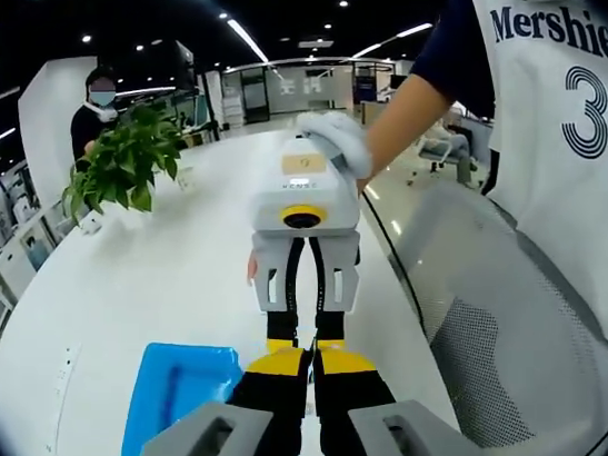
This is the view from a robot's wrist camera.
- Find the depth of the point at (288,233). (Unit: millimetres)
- 177 mm
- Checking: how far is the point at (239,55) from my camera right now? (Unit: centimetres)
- 456.4 cm
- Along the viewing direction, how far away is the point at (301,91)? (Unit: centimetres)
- 552.4 cm
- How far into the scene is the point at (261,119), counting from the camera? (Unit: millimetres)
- 5869 mm
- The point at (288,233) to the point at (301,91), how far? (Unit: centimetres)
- 647.5 cm
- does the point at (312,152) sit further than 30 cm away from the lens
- No
